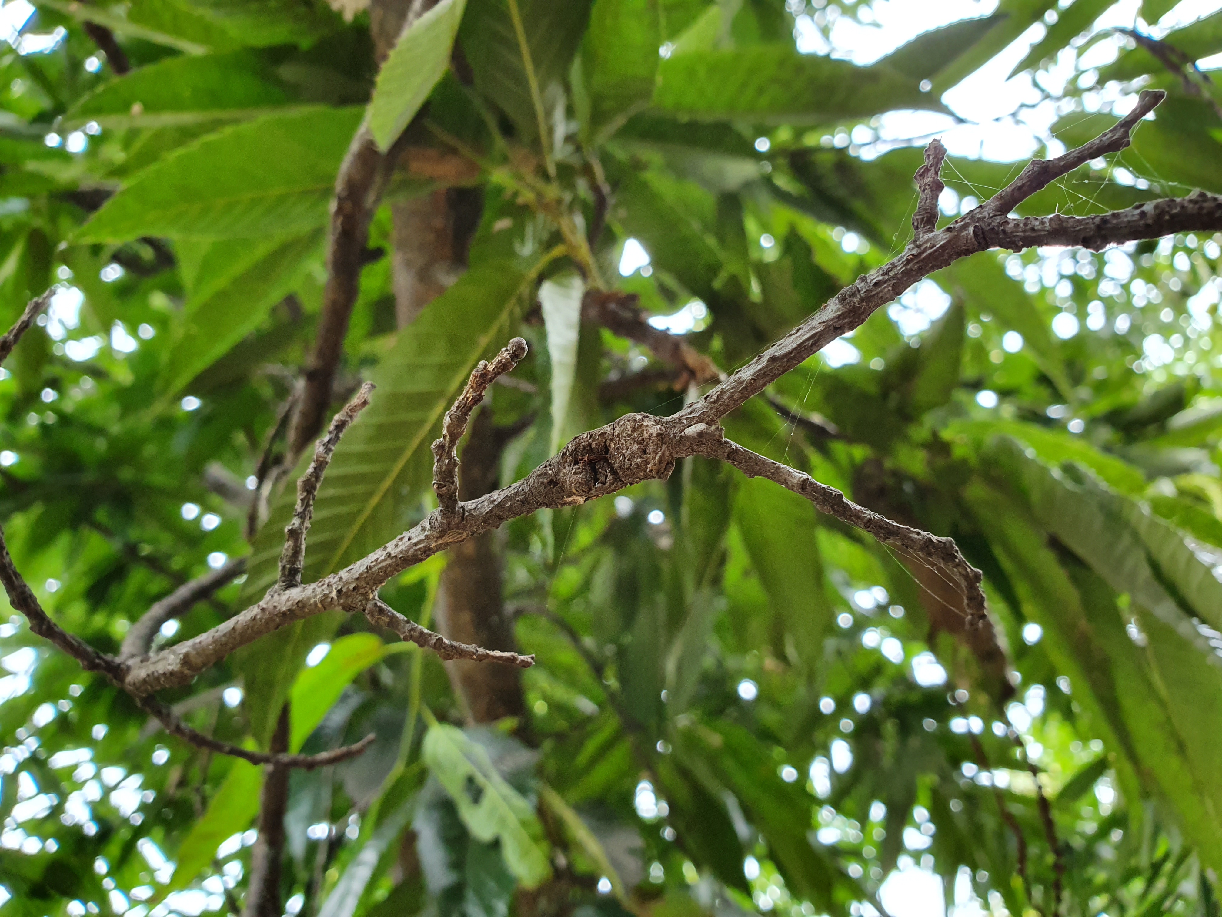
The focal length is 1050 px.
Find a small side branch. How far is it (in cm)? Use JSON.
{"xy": [848, 512], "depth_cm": 19.1}
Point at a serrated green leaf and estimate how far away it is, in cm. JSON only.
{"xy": [378, 464], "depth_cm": 33.8}
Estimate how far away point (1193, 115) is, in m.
0.377
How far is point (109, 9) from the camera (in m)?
0.439
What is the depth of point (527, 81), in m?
0.391
